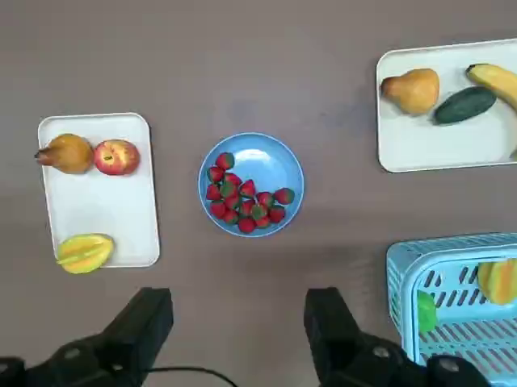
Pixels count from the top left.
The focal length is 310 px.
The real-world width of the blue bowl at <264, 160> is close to 7.9 inches.
